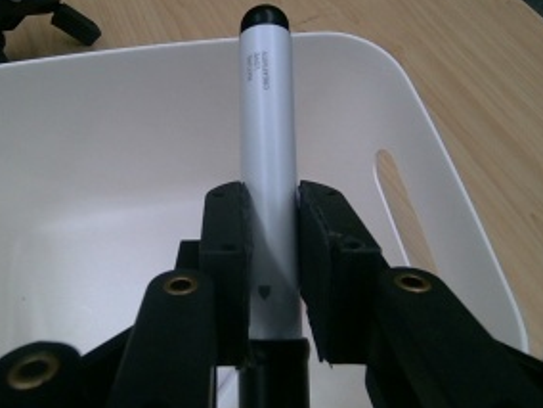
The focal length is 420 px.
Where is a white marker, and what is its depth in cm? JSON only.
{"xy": [266, 92], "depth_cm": 11.2}
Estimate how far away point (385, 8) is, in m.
0.433
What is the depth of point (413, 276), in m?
0.070
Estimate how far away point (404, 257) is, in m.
0.217
